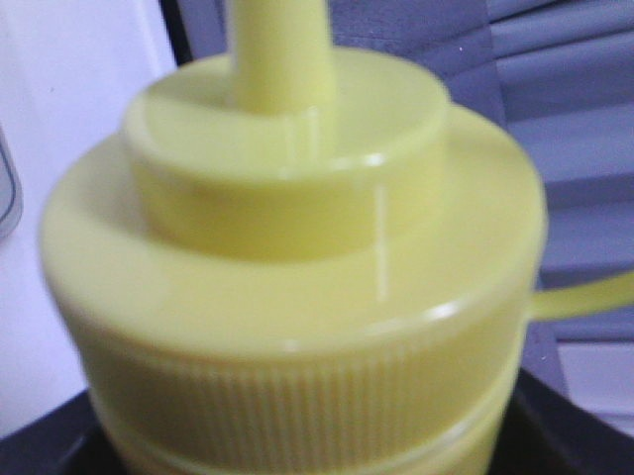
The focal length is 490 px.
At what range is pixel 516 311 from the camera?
6.8cm

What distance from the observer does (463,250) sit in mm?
64

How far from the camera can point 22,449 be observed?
0.065m

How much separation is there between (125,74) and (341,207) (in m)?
0.324

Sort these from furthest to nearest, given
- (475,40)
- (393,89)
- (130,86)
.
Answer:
(475,40)
(130,86)
(393,89)

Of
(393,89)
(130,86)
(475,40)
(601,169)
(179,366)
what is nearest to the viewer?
(179,366)

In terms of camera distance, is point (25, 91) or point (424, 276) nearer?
point (424, 276)

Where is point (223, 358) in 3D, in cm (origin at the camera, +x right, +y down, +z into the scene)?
(-1.0, 1.5, 5.4)

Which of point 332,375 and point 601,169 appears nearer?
point 332,375

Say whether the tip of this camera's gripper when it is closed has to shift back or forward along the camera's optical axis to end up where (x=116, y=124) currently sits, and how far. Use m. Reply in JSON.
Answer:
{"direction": "forward", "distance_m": 0.212}

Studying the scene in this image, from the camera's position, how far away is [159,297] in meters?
0.058

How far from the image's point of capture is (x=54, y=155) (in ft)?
0.959

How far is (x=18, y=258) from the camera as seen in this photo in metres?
0.269

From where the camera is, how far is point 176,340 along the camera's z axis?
0.180 ft

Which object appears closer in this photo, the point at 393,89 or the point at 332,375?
the point at 332,375

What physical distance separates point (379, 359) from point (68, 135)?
0.298m

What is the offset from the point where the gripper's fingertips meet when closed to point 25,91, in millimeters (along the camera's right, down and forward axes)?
(-169, -109, 166)

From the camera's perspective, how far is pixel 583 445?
0.066 meters

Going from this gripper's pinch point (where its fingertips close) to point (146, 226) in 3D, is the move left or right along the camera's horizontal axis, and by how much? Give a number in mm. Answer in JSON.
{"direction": "left", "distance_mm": 26}

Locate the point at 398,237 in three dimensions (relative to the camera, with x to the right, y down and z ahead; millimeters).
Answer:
(11, 1, 66)

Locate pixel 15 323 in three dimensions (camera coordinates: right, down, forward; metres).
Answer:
(-0.160, 0.052, 0.263)

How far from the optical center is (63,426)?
0.227 feet

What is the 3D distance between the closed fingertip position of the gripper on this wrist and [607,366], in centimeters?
95.5

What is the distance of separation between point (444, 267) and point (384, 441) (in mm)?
23

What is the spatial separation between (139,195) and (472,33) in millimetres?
762
